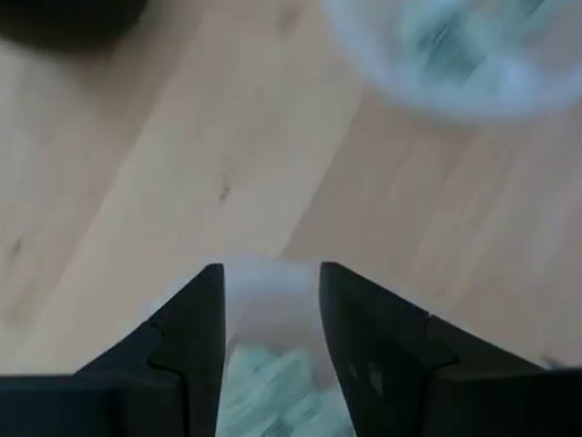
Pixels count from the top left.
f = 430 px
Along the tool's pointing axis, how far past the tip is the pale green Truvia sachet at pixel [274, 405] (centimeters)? 4.2 cm
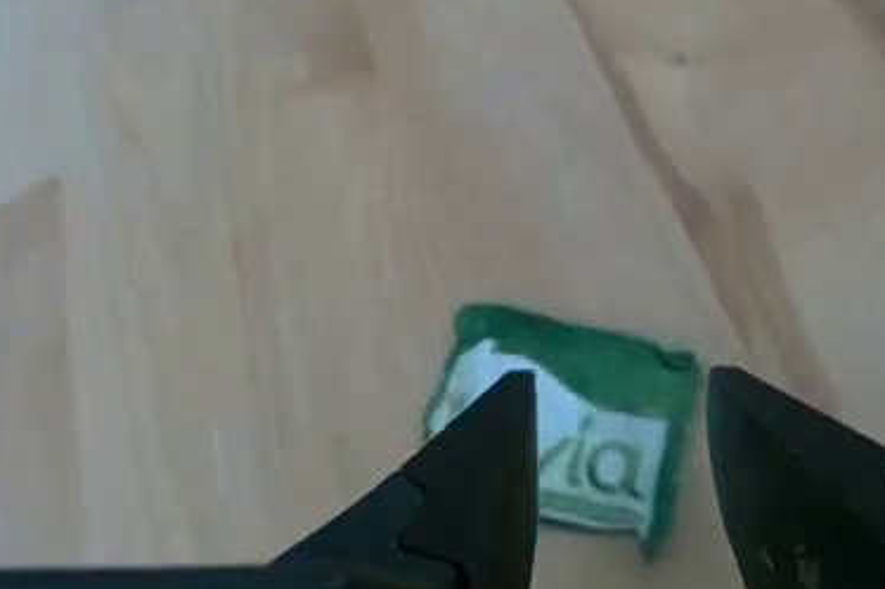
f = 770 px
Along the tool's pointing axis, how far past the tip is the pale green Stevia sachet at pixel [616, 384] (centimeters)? 1.9 cm
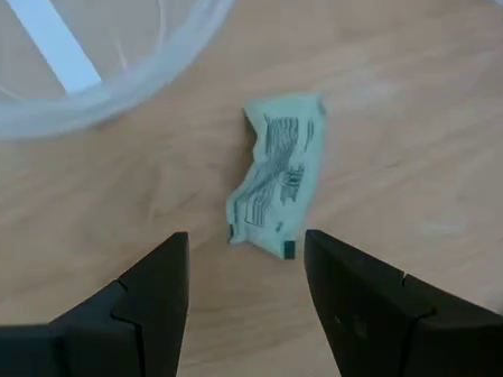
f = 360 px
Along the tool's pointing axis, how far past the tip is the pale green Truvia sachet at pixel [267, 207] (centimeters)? 1.7 cm
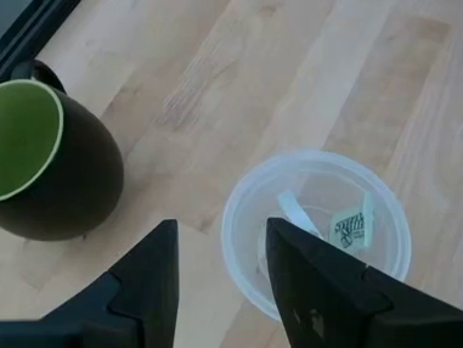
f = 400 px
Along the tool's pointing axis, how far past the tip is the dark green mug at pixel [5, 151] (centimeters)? 16.5 cm
